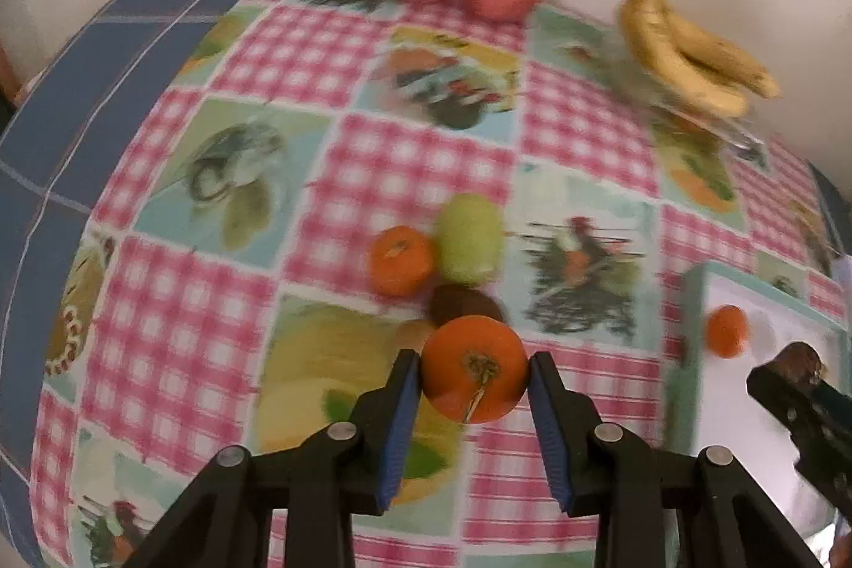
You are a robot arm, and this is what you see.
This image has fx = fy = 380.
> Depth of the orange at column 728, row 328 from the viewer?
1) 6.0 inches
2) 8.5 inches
2) 8.5 inches
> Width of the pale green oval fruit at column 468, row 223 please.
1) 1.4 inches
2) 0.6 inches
1) 1.4 inches
